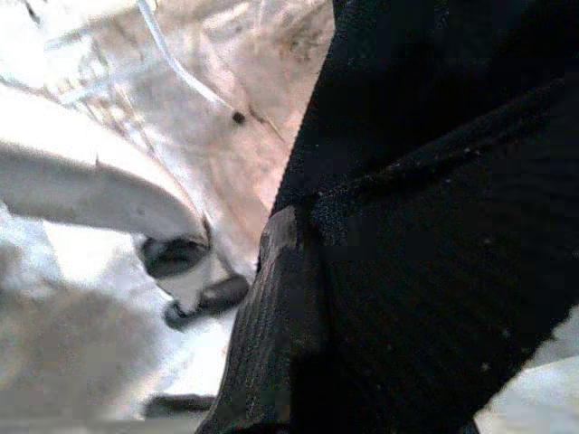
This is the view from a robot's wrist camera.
[request] Which is farther from the spot the photo was taken from, the point at (100,70) or the point at (152,160)?
(A) the point at (100,70)
(B) the point at (152,160)
[reply] (A)
[request] From where this photo was taken, how far away is the point at (30,112)?
(A) 126 mm
(B) 528 mm
(C) 61 mm
(D) 258 mm
[reply] (D)
[request] How far away does the point at (196,41) sit from the point where this was shot?
(A) 270 mm
(B) 1042 mm
(C) 531 mm
(D) 2046 mm
[reply] (B)
[request] the point at (22,41) vs the point at (137,279), which is further away
(A) the point at (137,279)
(B) the point at (22,41)
[reply] (B)
[request] what is distance of the point at (120,183) to the camera
(A) 229 mm
(B) 326 mm
(C) 112 mm
(D) 160 mm
[reply] (B)
